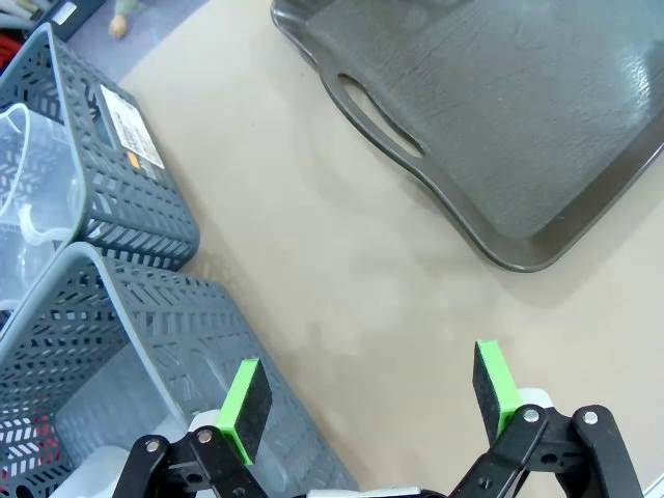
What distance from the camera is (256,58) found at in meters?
0.28

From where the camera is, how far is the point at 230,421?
10.1 centimetres

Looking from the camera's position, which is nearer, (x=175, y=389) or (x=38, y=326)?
(x=175, y=389)

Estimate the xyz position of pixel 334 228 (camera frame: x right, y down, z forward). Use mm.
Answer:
(0, -18, 255)

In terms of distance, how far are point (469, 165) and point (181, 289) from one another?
0.644 ft

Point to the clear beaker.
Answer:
[36, 196]

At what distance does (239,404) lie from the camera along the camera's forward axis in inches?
4.33

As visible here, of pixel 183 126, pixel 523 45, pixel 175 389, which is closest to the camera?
pixel 175 389

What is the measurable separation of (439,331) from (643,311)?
0.503 ft

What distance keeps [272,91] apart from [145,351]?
22.1cm

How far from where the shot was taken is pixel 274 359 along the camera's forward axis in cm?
25.7

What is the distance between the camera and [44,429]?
28.4 cm

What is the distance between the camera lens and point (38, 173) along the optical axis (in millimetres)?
201

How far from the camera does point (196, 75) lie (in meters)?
0.30

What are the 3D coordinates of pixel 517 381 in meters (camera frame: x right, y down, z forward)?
(0.119, 0.083, 0.217)

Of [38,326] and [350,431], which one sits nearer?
[38,326]

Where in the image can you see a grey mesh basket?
(136, 206)

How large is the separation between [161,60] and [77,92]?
146 millimetres

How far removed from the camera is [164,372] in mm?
141
